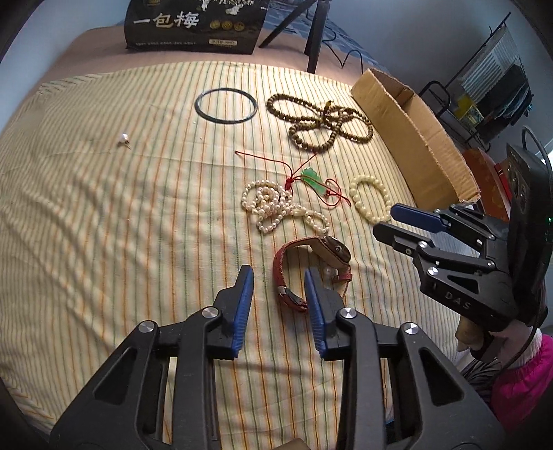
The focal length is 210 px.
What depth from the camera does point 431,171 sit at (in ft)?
0.69

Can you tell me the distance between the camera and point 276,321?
0.14 metres

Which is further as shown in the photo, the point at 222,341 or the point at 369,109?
the point at 369,109

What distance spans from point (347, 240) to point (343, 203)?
0.04 metres

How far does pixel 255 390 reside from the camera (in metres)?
0.11

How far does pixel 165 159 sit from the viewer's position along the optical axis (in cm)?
16.0

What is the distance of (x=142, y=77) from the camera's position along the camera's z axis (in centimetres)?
19.1

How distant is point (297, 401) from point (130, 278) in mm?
151

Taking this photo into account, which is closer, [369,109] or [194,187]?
[194,187]

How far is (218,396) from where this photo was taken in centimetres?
10.4

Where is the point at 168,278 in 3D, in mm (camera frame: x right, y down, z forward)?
(-74, 41, 129)

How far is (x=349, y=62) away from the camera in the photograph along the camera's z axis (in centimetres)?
43.7

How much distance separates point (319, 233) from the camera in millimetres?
178

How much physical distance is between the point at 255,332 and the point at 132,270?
9.7 cm

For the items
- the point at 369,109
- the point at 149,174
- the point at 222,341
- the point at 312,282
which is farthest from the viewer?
the point at 369,109

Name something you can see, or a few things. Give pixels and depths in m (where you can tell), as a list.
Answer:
- clothes rack (491,87)
- red-strapped watch (304,268)
- lone pearl (123,139): 0.150 m

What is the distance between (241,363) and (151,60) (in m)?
0.39

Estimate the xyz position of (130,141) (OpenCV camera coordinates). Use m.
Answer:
(-0.136, -0.072, 0.155)
